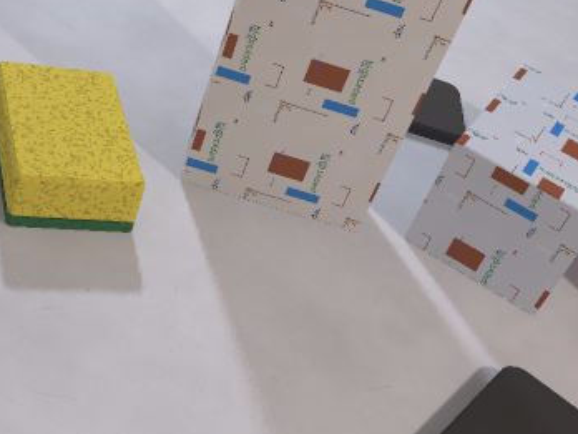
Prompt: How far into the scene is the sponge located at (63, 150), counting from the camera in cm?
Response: Approximately 47.2 centimetres.

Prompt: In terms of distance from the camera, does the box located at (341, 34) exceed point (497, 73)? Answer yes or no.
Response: No.

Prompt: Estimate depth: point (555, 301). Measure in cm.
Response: Approximately 56.4 centimetres.

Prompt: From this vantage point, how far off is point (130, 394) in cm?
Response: Approximately 41.2 centimetres.

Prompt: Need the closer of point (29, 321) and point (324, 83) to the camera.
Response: Point (29, 321).

